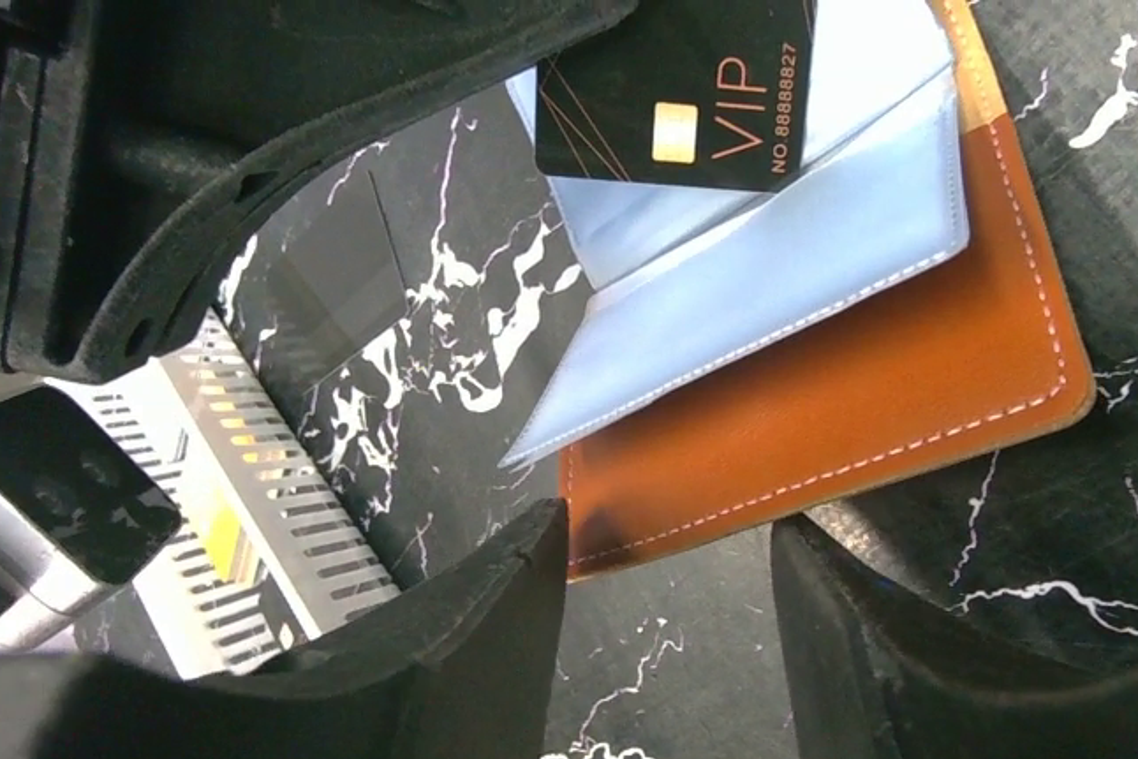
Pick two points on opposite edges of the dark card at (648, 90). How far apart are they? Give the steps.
True size: about 5.3 cm
Edge pixels: (537, 87), (805, 96)
Size in pixels = sqrt((805 - 537)^2 + (96 - 87)^2) = 268 px
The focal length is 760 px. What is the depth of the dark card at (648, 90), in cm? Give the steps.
Depth = focal length * true size / size in pixels = 760 * 5.3 / 268 = 15.0 cm
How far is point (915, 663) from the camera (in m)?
0.072
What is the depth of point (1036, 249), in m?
0.117
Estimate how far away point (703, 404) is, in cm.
14.8
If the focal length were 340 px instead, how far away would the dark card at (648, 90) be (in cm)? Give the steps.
Depth = focal length * true size / size in pixels = 340 * 5.3 / 268 = 6.7 cm
